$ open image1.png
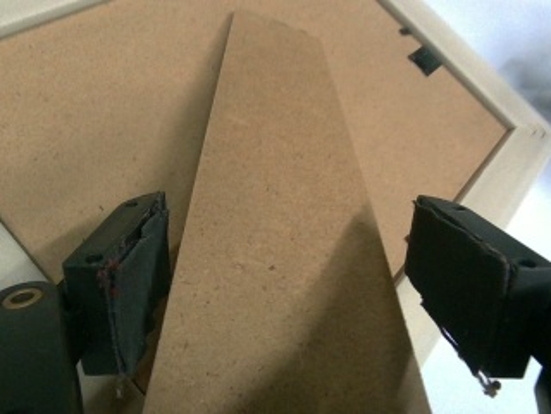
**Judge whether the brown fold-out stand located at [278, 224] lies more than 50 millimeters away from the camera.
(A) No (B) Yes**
B

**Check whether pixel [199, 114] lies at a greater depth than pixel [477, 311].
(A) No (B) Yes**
B

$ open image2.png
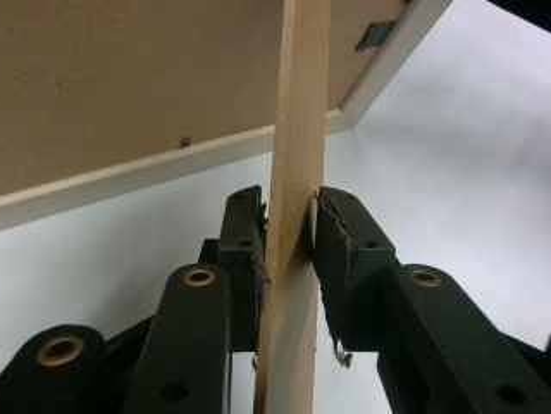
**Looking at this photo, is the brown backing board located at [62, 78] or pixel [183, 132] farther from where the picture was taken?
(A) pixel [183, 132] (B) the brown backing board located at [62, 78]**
A

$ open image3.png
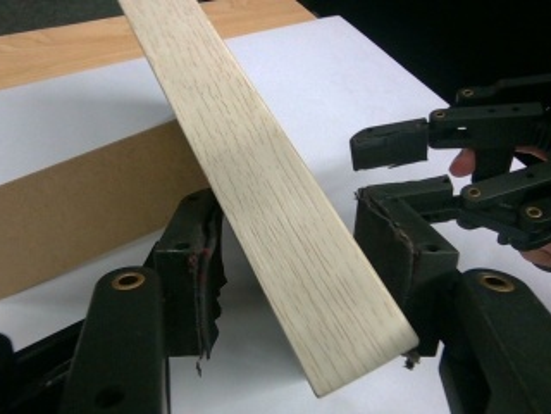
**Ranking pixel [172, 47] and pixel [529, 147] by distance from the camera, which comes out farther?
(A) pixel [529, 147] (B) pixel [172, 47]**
A

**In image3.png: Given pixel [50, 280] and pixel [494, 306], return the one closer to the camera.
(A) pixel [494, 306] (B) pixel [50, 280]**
A

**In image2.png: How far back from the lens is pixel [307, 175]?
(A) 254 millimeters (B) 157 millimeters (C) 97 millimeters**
C

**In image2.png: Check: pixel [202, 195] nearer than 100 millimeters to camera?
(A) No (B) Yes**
A

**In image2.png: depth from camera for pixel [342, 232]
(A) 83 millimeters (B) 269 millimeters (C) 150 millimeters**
A

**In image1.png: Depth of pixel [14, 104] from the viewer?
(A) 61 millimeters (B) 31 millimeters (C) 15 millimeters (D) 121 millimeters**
D

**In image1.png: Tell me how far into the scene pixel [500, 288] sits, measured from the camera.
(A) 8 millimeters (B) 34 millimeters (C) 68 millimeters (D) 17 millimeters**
C

